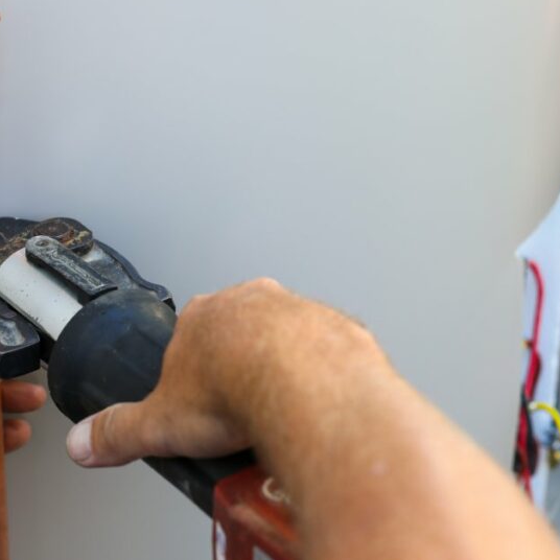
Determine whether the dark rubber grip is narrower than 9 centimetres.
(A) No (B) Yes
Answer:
B
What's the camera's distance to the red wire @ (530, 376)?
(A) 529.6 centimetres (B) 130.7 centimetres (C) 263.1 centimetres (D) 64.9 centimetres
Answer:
B
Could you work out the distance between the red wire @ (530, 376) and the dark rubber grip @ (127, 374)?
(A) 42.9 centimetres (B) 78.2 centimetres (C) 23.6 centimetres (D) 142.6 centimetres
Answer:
A
